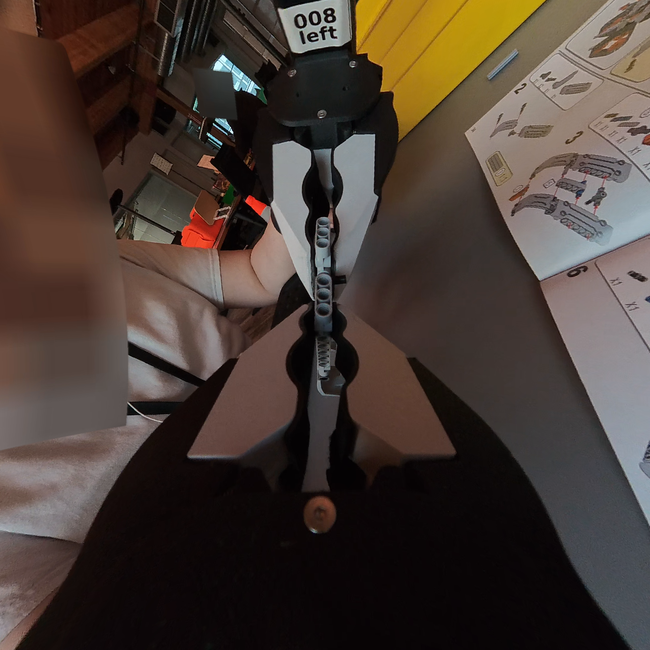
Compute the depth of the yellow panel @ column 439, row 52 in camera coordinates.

The estimated depth of the yellow panel @ column 439, row 52 from the camera is 25.6 cm.

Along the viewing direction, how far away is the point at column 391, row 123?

From the lens, the point at column 391, row 123 is about 16.4 cm away.

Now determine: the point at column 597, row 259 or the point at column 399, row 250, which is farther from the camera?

Comparing how far the point at column 597, row 259 and the point at column 399, row 250 are from the camera, the farther is the point at column 399, row 250.

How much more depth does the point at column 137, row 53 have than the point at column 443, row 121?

The additional distance from the camera to the point at column 137, row 53, beyond the point at column 443, row 121, is 455.2 cm.

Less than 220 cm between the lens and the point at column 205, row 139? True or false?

false

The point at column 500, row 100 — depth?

Relative to the camera, the point at column 500, row 100 sits at a depth of 22.1 cm.

